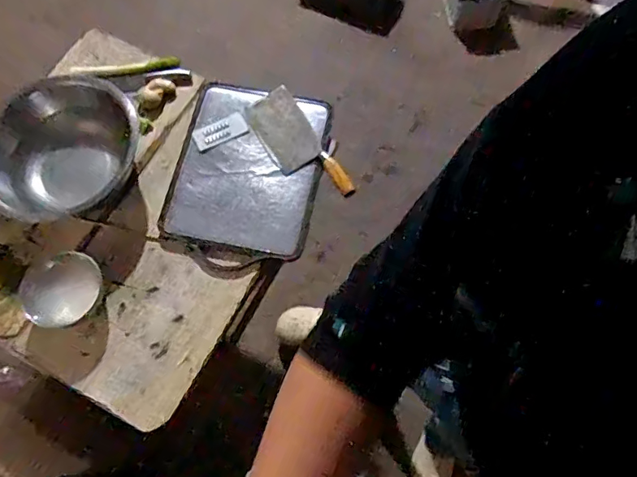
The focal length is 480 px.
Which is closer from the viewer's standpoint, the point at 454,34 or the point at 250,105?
the point at 250,105

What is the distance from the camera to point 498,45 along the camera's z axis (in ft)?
5.901

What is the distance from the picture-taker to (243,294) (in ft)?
3.102

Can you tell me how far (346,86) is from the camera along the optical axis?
1.710 meters

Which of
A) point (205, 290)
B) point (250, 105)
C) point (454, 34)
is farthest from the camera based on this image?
point (454, 34)

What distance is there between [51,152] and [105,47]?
306 mm

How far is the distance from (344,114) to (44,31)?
105.8cm

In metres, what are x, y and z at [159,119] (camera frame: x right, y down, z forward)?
(-0.357, -0.267, 1.083)

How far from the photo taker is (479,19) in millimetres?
1741

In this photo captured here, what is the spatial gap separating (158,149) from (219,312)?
38.2 centimetres

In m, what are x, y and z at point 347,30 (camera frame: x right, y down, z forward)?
(0.101, -0.733, 1.695)

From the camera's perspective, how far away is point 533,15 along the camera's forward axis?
5.741 ft

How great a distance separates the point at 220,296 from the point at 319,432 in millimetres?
654

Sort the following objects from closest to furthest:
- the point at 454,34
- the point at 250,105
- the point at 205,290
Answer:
the point at 205,290, the point at 250,105, the point at 454,34

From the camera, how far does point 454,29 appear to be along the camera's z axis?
178.2cm

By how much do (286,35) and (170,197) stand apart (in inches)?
38.41

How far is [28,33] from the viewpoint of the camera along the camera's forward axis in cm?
160.7

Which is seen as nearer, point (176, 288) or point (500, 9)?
point (176, 288)

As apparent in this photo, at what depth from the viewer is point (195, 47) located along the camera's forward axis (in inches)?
69.92

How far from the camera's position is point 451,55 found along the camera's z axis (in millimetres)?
1820

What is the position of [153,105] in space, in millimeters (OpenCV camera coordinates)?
(-369, -298, 1075)

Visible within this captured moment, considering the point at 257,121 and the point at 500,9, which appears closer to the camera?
the point at 257,121

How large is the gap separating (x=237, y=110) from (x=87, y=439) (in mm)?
770
